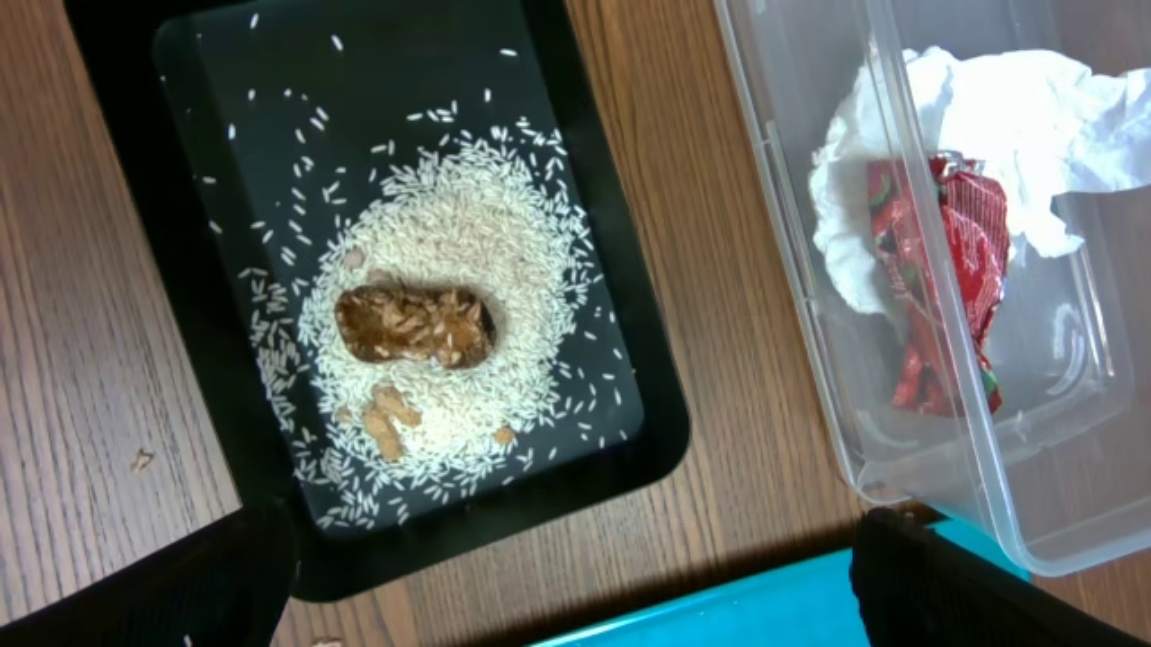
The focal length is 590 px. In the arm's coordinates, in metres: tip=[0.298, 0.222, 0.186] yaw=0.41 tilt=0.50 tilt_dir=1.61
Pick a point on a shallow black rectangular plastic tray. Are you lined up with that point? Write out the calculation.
Shallow black rectangular plastic tray: pixel (353, 559)
Where the gripper would land: (496, 397)
Offset right in the picture: about -0.064 m
Offset up in the picture: about -0.075 m
Picture right, in the arm's axes = (cos(yaw), sin(yaw)) = (cos(0.41), sin(0.41)) = (0.917, 0.399)
Picture up, in the arm's axes = (-sin(yaw), cos(yaw)) = (-0.399, 0.917)
Move = offset right * picture right + offset up * picture up = -0.064 * (0.917, 0.399) + (-0.075) * (-0.399, 0.917) = (-0.029, -0.094) m
Goal = tip + move = (0.298, 0.222) + (-0.029, -0.094) = (0.269, 0.128) m
Length of the move = sqrt((-0.029)^2 + (-0.094)^2) = 0.098 m
Lined up (within 0.02 m)? 0.098 >= 0.02, so no
